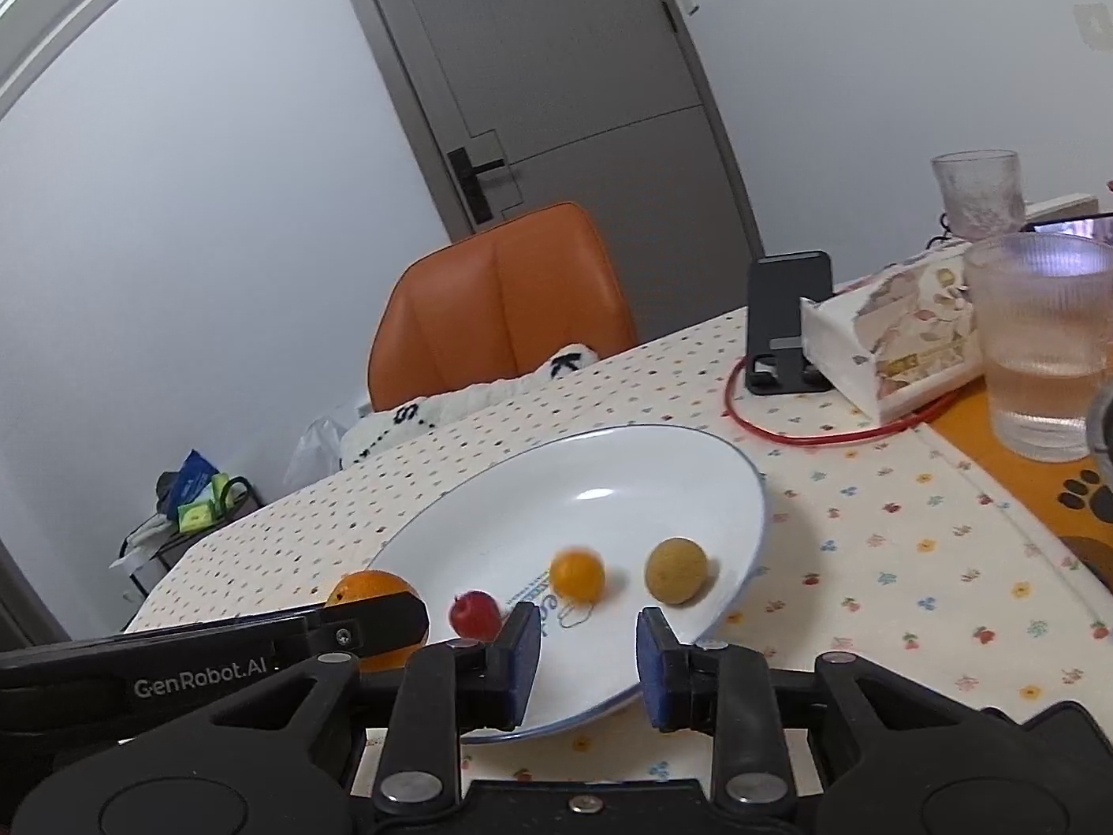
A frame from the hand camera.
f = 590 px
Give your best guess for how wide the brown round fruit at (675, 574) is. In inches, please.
1.1
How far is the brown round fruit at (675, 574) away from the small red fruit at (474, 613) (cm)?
8.9
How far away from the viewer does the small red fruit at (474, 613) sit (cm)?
25.0
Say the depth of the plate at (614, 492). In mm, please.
315
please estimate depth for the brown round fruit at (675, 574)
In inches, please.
9.1
